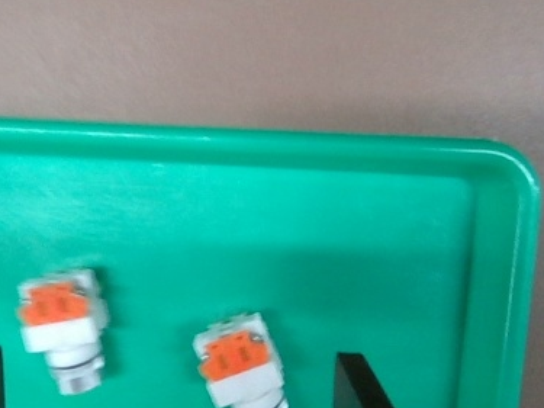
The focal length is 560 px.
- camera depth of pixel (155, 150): 29.2 centimeters
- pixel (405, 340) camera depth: 32.4 centimeters
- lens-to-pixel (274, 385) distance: 29.1 centimeters
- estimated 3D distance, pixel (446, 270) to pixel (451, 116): 8.2 centimeters
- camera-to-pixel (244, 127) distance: 29.9 centimeters
